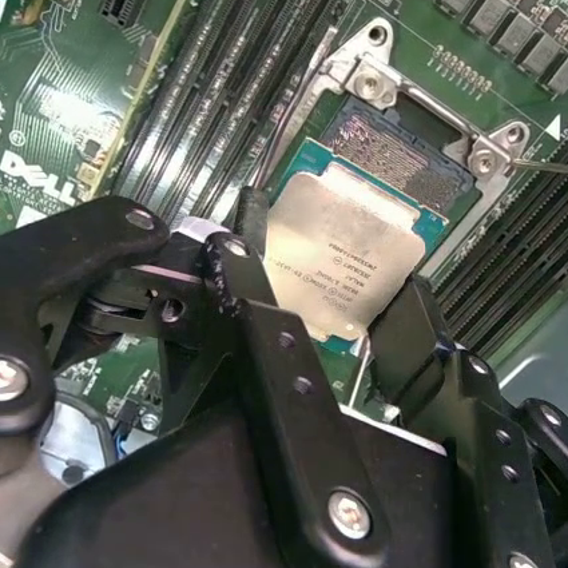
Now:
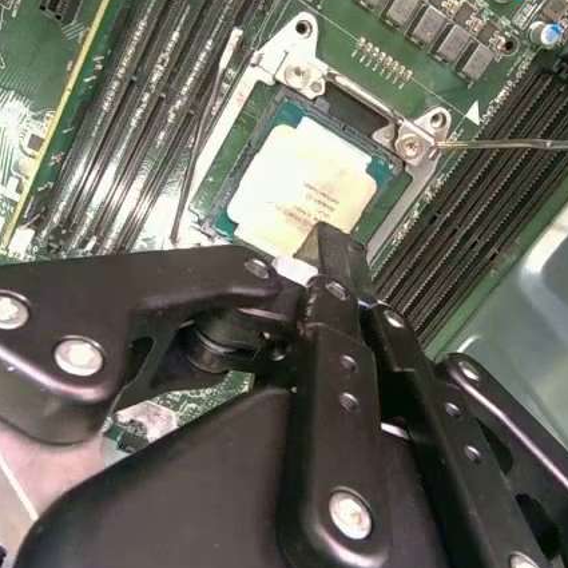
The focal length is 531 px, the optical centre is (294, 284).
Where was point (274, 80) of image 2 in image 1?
[343, 89]
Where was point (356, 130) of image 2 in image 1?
[426, 143]
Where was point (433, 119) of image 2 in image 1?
[510, 133]
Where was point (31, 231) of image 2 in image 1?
hidden
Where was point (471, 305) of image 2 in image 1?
[532, 324]
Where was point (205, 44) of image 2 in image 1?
[271, 50]
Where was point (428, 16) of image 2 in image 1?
[516, 25]
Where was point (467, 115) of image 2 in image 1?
[547, 130]
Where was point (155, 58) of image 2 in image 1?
[219, 63]
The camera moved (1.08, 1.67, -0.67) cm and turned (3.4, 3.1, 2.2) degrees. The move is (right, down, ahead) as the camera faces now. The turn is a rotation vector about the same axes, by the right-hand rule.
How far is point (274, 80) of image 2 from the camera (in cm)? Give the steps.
Match in image 1: (343, 89)
Lens distortion: small
Corrected for the turn = (343, 89) rotated by (-3.4, -3.1, -2.2) degrees = (307, 123)
Parallax in y = 123 - 80 = 43 px
Pixels from centre = 123 - 284 = -161 px
Depth = (focal length * move down - pixels from centre * move ahead) / parallax = (531 * 1.67 - (-161) * (-0.67)) / 43 = (886.77 - 107.87) / 43 = 778.9 / 43 = 18.1 cm
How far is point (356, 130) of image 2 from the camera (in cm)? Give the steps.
Match in image 1: (426, 143)
Lens distortion: small
Corrected for the turn = (426, 143) rotated by (-3.4, -3.1, -2.2) degrees = (390, 173)
Parallax in y = 173 - 130 = 43 px
Pixels from centre = 173 - 284 = -111 px
Depth = (focal length * move down - pixels from centre * move ahead) / parallax = (531 * 1.67 - (-111) * (-0.67)) / 43 = (886.77 - 74.37) / 43 = 812.4 / 43 = 18.9 cm
